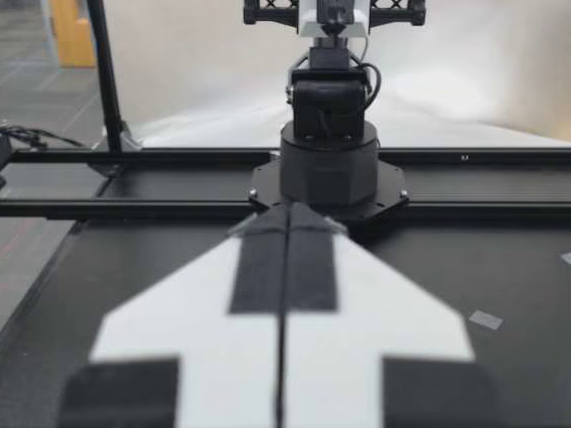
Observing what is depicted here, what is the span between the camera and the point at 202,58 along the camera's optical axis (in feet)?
3.472

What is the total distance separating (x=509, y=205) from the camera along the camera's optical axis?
0.830 meters

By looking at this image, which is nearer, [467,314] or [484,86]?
[467,314]

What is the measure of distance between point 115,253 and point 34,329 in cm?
15.9

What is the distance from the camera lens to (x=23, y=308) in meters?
0.688

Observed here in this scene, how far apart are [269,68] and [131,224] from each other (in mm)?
384

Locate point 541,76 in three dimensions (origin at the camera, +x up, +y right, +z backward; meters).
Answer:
(0.228, 0.422, -1.065)

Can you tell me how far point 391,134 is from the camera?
3.569 feet

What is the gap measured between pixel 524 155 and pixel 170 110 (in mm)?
580

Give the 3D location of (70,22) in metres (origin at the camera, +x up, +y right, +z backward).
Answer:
(1.385, -1.550, -4.648)

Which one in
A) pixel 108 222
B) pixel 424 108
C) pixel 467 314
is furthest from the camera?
pixel 424 108

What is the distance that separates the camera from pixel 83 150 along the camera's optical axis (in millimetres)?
1043

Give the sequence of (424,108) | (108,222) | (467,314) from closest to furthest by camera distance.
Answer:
(467,314)
(108,222)
(424,108)

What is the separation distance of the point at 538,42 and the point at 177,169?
2.012 feet

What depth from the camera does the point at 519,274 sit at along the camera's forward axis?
0.719m

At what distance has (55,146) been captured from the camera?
3.634 ft

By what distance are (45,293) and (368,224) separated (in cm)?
38.4

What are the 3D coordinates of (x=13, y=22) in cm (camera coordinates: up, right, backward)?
(167.7, -237.9, -562.2)

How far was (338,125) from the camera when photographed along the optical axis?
76.2cm

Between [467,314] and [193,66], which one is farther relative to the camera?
[193,66]

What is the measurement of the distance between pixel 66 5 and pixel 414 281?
4523 mm

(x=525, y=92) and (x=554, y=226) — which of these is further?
(x=525, y=92)

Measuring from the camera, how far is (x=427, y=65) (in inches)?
42.90
